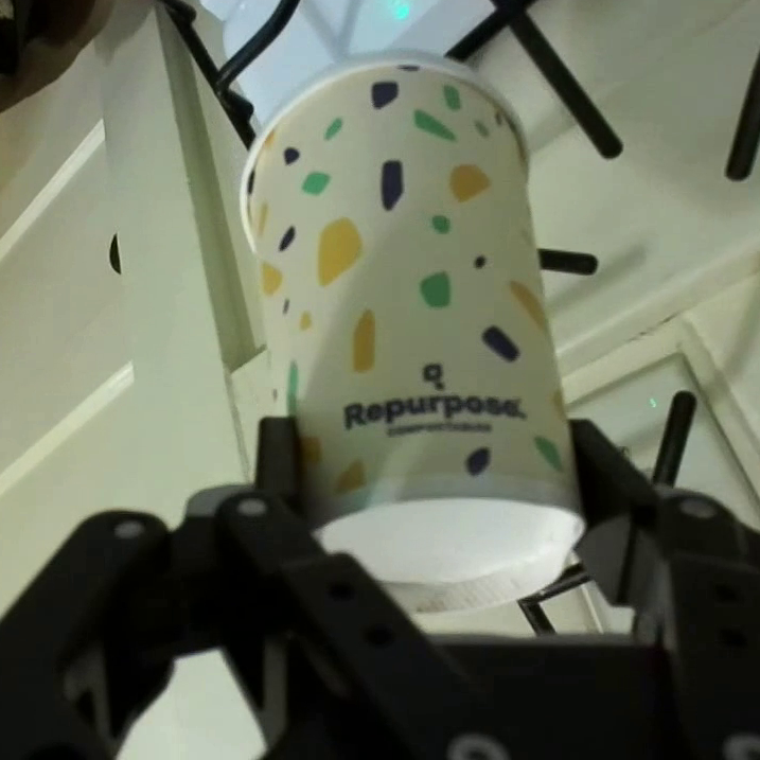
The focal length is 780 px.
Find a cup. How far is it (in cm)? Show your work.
Location: (384, 180)
Endpoints: (365, 59), (449, 610)
Size in the image = √((449 - 365)² + (610 - 59)²) = 557 px
True size ≈ 12.7 cm
Distance = focal length × true size / size in the image = 780 × 12.7 / 557 = 17.8 cm
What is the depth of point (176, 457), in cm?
49.1
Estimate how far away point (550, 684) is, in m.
0.088
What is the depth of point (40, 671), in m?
0.087
